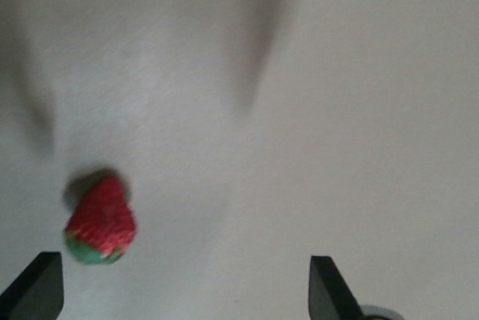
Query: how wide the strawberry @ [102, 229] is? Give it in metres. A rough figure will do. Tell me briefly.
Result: For the strawberry @ [102, 229], the width is 0.03 m.
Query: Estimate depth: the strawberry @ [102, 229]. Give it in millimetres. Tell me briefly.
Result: The strawberry @ [102, 229] sits 182 mm from the camera.
